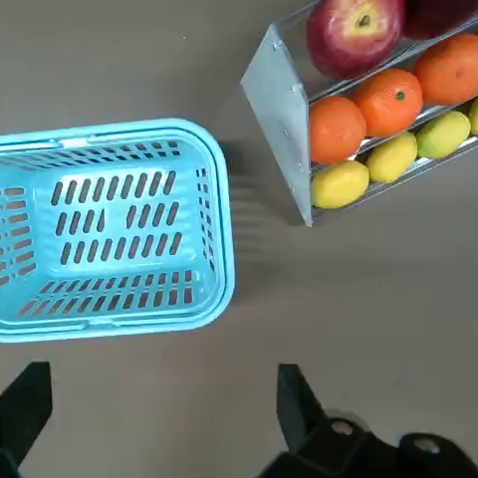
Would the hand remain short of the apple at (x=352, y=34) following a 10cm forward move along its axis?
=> yes
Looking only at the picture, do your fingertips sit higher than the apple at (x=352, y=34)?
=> no
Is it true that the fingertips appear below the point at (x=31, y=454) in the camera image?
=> no
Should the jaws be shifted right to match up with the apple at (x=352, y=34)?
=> yes
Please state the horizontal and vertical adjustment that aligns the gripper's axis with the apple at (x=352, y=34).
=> right by 14.1cm and up by 20.2cm
